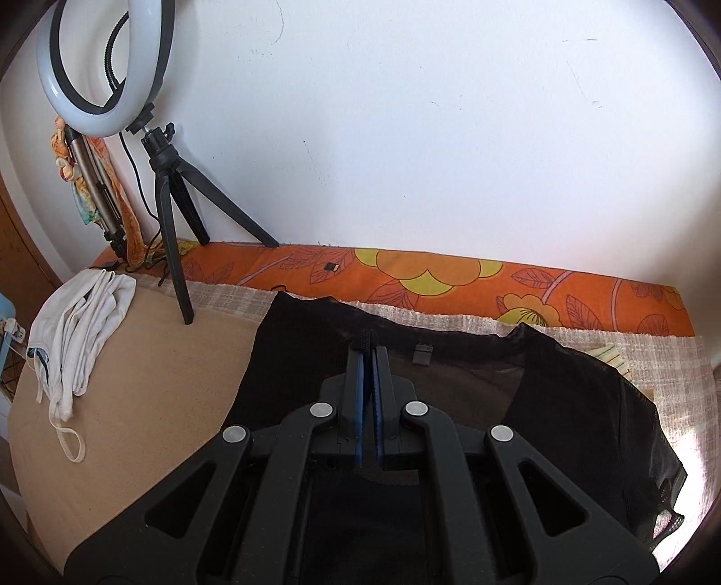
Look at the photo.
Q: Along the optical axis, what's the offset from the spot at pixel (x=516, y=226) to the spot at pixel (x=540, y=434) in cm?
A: -10.0
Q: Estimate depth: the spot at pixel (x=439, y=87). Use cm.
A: 16.4
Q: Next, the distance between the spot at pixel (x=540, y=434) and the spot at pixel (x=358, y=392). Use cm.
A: 14.0
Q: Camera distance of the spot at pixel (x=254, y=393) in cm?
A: 18.4
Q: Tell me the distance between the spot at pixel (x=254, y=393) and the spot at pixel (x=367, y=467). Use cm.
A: 9.7
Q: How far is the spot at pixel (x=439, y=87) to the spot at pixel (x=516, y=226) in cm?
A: 14.6
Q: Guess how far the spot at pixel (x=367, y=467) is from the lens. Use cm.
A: 14.4
